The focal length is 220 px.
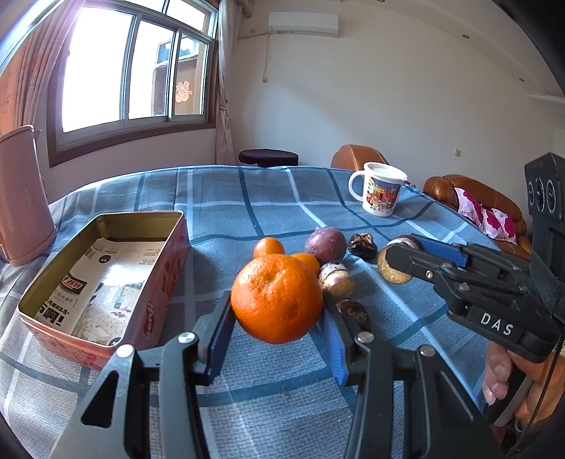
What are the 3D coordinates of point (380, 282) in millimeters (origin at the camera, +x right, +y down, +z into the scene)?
(122, 48, 229)

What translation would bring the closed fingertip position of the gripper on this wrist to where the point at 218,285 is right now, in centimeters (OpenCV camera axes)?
(-5.9, 1.0, 8.3)

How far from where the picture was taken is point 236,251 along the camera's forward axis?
0.872 ft

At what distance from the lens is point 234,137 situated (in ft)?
7.836

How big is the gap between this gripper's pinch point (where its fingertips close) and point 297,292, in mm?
40

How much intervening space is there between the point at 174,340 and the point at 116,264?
0.718 feet

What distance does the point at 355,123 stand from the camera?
207.8 centimetres

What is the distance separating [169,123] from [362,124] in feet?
6.570

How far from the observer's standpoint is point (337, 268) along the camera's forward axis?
205mm

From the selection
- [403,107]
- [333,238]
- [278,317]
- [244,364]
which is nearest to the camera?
[278,317]

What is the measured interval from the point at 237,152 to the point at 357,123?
1484 millimetres

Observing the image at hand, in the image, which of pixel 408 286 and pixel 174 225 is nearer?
pixel 408 286

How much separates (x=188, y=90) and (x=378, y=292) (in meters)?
2.361

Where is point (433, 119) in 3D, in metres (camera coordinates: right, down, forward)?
(1.920, -1.497, 1.790)

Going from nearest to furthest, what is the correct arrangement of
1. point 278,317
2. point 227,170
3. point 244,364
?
point 278,317
point 244,364
point 227,170

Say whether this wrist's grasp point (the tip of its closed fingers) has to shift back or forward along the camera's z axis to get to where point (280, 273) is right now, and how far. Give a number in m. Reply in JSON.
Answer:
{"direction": "back", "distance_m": 0.032}

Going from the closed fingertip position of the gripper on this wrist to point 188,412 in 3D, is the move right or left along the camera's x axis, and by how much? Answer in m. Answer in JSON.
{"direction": "left", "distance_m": 0.024}

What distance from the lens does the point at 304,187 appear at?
0.443 metres

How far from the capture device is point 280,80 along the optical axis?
1972mm

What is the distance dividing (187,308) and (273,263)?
127mm

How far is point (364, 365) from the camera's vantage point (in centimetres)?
6.4

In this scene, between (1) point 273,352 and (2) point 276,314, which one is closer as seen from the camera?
(2) point 276,314

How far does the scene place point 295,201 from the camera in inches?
16.54

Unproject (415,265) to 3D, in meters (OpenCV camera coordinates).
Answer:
(0.090, 0.016, 0.118)

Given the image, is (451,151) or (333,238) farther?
(451,151)

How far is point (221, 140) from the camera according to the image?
7.124ft

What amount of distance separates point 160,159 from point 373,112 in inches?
88.26
